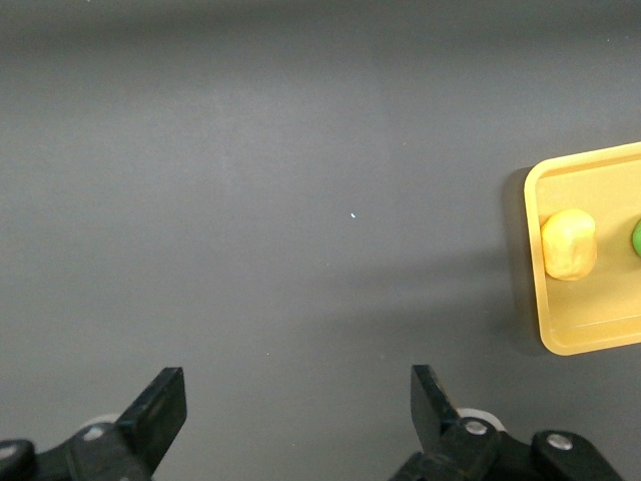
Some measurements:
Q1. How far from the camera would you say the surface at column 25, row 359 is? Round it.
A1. The depth is 54cm.

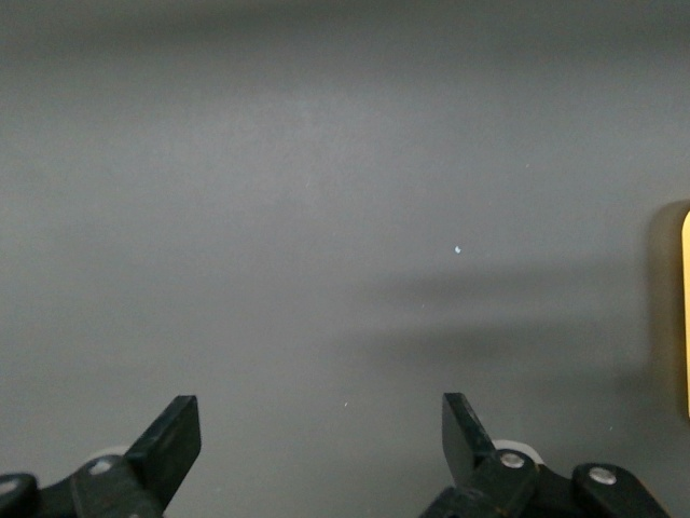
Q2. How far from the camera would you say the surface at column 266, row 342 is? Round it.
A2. The depth is 49cm.

